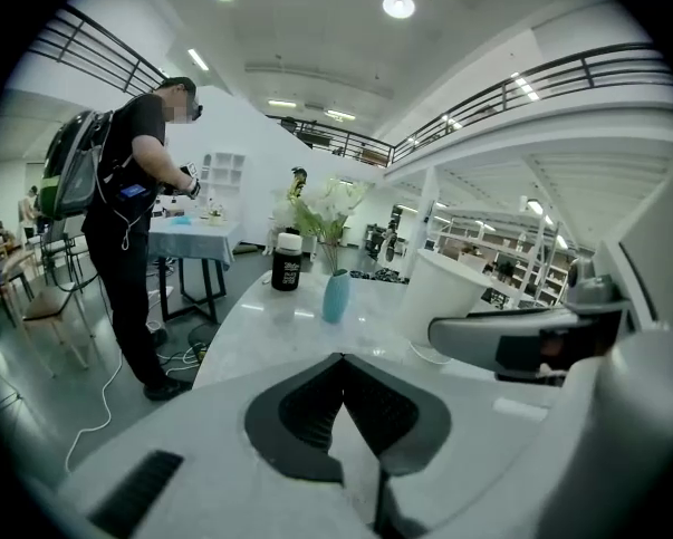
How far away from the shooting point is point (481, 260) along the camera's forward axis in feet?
5.805

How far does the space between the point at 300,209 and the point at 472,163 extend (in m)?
3.220

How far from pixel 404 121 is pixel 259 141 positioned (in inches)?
156.95

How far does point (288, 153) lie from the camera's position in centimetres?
296.8

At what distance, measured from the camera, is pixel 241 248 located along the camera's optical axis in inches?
120.88

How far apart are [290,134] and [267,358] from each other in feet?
13.086

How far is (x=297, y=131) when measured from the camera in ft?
13.161

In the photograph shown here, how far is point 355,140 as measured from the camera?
4.271 meters

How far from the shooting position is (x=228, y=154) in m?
2.606

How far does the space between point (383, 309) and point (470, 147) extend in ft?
9.463

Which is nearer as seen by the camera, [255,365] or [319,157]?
[255,365]

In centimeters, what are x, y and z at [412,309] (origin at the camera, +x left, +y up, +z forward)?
(-6.3, -3.4, 13.1)

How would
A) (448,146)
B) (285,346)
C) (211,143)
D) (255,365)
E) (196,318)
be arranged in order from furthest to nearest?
(211,143) > (448,146) > (196,318) > (285,346) > (255,365)

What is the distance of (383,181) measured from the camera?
4703 millimetres

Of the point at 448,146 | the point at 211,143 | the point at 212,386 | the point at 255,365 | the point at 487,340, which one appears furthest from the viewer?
the point at 211,143

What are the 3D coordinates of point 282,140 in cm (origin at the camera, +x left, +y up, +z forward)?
(109.5, 259.7, 284.0)

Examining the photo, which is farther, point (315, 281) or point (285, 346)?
point (315, 281)

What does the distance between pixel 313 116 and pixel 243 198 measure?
3.532m

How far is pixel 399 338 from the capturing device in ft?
1.190

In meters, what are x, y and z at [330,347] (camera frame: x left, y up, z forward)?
(0.011, -0.149, 0.303)

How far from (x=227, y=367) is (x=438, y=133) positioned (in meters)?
4.422

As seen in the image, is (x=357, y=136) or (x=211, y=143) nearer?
(x=211, y=143)

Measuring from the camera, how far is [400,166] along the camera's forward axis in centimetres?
375.1
